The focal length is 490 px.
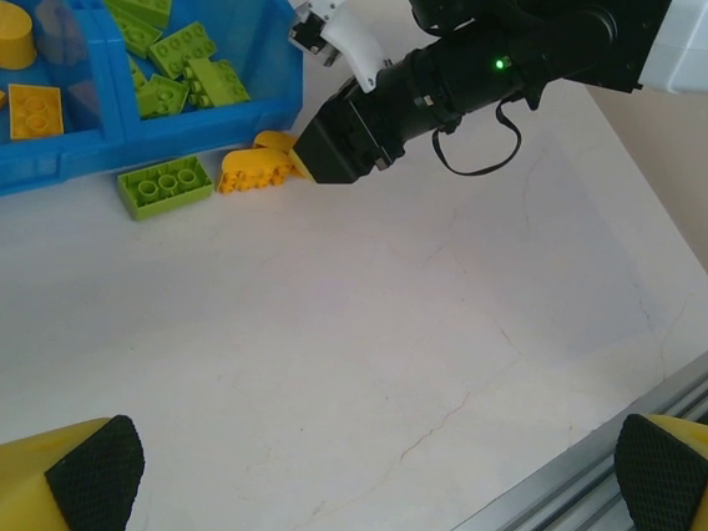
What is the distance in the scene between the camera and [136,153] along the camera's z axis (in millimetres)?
363

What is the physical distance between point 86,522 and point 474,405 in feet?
1.29

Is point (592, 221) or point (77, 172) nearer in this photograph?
point (77, 172)

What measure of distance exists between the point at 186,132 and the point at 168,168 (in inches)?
1.33

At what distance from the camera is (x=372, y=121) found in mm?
345

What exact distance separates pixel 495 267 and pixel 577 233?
0.536 feet

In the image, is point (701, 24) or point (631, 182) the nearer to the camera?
point (701, 24)

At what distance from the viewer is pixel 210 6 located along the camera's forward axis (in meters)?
0.46

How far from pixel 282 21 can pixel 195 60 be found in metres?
0.09

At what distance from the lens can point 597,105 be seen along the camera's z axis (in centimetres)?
84.0

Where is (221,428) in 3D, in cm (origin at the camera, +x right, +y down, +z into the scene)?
(-9.1, 11.2, 34.1)

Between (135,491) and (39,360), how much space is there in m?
0.27

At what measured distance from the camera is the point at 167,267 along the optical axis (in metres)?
0.37

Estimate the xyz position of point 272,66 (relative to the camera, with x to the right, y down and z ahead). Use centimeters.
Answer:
(-7.1, -17.3, 42.4)

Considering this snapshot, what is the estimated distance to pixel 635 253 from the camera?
64.4 centimetres

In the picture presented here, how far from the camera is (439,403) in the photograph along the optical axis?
16.57 inches

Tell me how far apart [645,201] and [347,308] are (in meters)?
0.55

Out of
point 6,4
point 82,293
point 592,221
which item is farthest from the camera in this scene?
point 592,221

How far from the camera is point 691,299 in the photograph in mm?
655

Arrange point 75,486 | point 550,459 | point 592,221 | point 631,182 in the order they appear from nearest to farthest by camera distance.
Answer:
point 75,486 < point 550,459 < point 592,221 < point 631,182

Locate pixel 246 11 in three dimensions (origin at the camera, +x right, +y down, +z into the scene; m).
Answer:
(-0.094, -0.222, 0.426)

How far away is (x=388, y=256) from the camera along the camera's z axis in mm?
465
